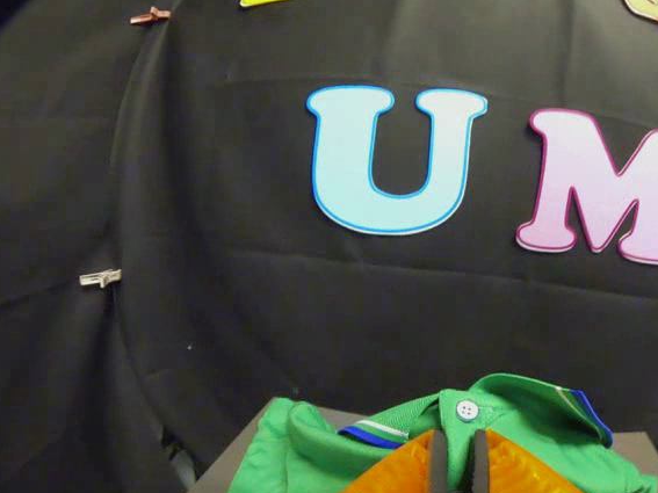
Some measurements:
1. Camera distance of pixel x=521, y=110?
Approximately 574 mm.
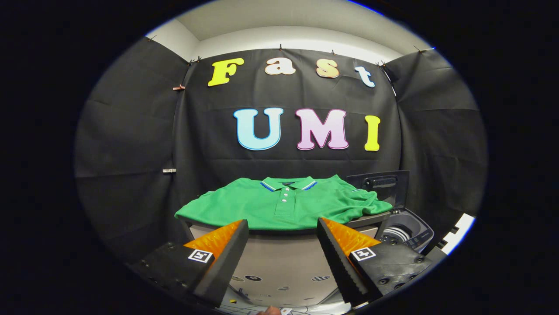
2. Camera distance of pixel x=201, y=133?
Approximately 894 mm.
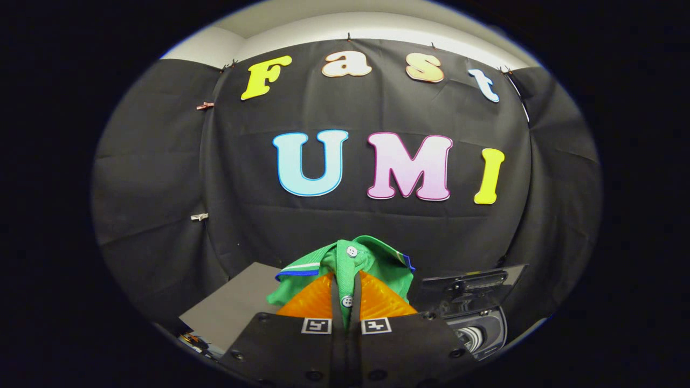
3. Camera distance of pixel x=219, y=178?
Approximately 766 mm.
